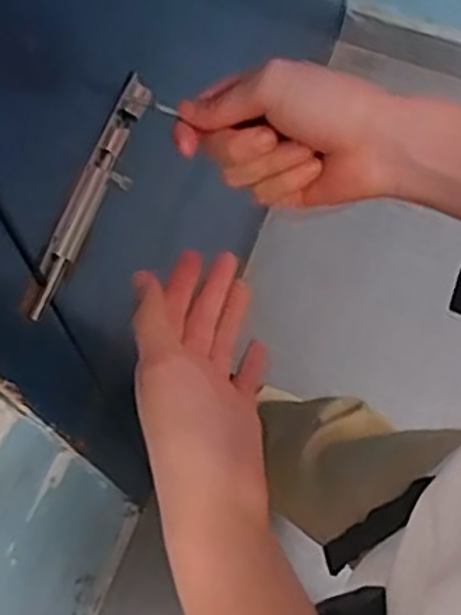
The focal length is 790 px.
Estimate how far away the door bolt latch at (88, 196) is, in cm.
42.7
